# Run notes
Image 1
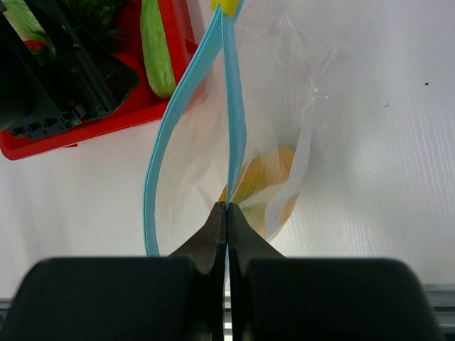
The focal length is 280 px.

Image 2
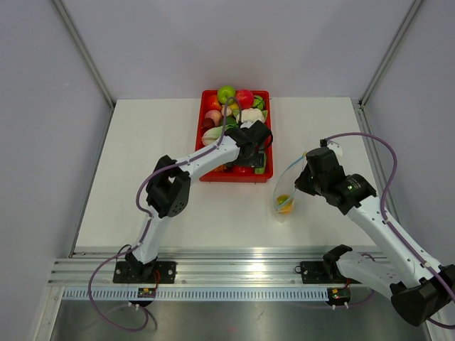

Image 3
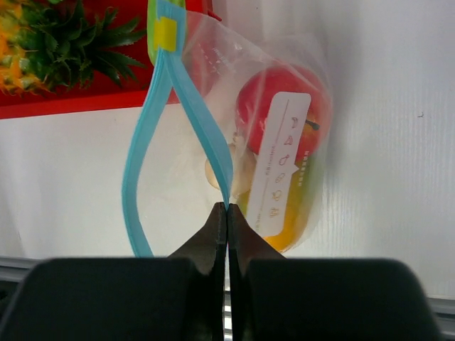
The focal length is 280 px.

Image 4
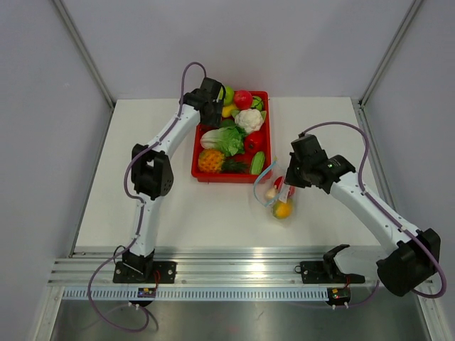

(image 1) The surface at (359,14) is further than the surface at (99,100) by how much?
Roughly 5.3 cm farther from the camera.
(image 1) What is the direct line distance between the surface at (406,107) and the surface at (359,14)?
Straight line: 10.1 cm.
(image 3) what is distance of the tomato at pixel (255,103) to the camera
I'd say 21.9 cm.
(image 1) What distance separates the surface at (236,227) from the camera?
It's 10.6 cm away.
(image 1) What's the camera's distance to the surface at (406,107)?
Looks like 26.5 cm.
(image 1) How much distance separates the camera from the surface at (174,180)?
It's 36.1 cm away.
